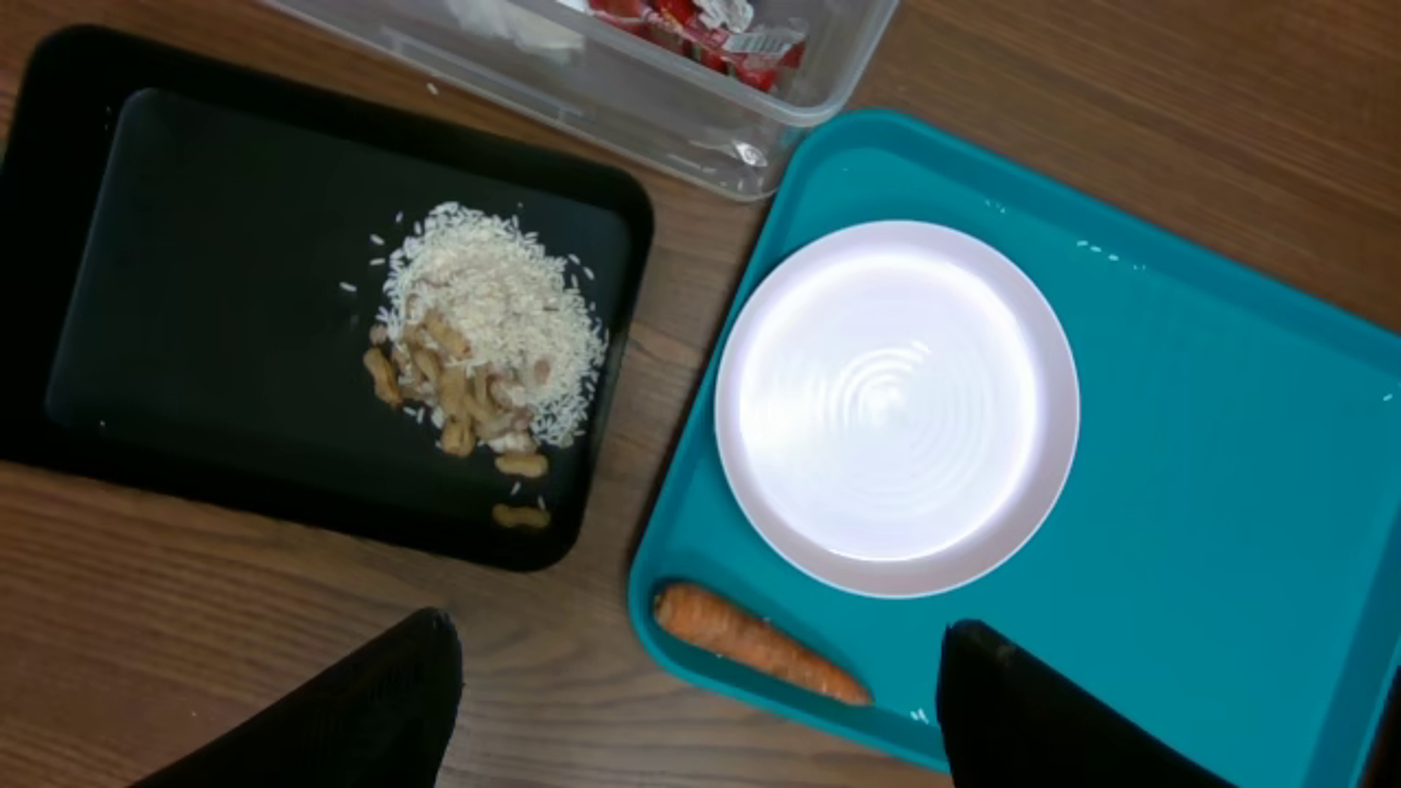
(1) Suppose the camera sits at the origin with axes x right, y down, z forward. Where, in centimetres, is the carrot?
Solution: [-0.5, 10.3, 33.6]
